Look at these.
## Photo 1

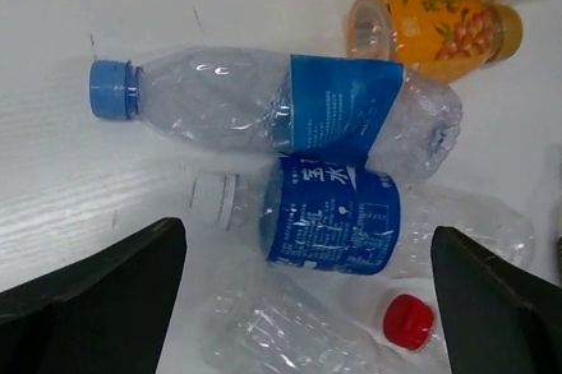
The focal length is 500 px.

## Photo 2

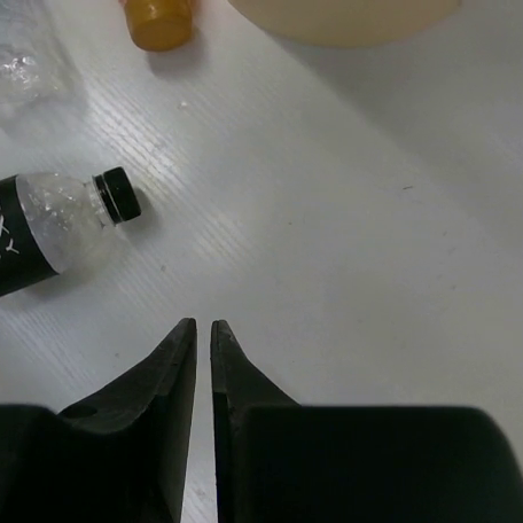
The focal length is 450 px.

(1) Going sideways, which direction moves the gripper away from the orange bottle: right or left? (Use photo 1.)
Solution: Left.
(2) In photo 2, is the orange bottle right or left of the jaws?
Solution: Left.
